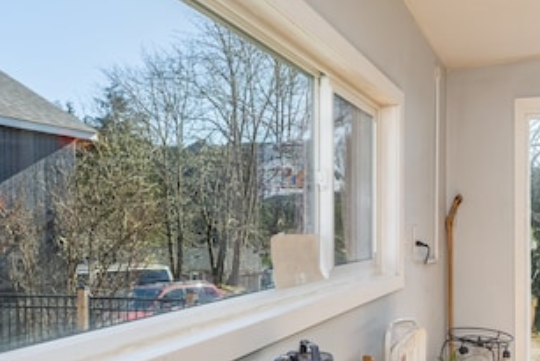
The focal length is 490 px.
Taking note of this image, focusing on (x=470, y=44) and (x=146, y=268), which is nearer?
(x=146, y=268)

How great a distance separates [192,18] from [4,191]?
60 centimetres

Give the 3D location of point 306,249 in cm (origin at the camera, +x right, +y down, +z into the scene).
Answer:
(13, 23, 165)

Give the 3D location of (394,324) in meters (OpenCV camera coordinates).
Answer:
(0.54, 0.62, 2.02)

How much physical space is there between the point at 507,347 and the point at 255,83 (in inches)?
99.7

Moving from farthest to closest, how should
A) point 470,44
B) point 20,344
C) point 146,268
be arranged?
1. point 470,44
2. point 146,268
3. point 20,344

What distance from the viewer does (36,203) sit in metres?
0.89

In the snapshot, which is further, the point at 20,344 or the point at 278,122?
the point at 278,122

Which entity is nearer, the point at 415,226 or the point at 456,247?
the point at 415,226

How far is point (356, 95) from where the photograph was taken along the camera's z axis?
2084 mm

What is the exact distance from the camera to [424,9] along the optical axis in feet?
8.36

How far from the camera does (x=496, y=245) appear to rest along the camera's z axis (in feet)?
10.2

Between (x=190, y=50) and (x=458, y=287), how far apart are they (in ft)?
8.76

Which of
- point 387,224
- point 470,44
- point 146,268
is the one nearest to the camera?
point 146,268

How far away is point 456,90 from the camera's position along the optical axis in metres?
3.35

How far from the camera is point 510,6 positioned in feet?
8.00

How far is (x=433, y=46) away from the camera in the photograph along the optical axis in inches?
119

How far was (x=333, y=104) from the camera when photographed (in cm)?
190

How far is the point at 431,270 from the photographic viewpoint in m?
2.85

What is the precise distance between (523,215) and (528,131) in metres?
0.58

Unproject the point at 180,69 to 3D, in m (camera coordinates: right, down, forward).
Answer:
(-0.19, -0.24, 1.22)

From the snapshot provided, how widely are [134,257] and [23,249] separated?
22 centimetres

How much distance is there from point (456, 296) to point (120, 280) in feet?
9.06
